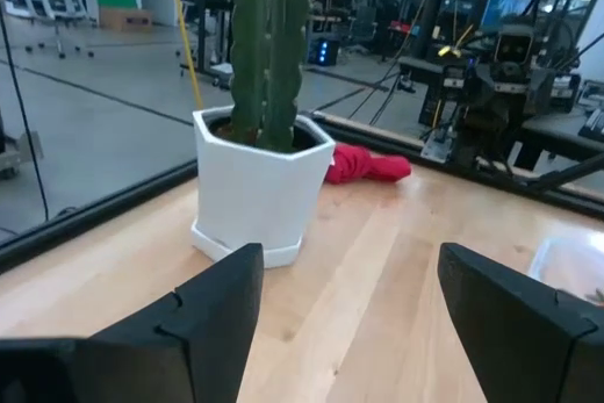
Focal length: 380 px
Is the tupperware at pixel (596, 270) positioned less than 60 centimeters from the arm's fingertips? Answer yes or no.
yes
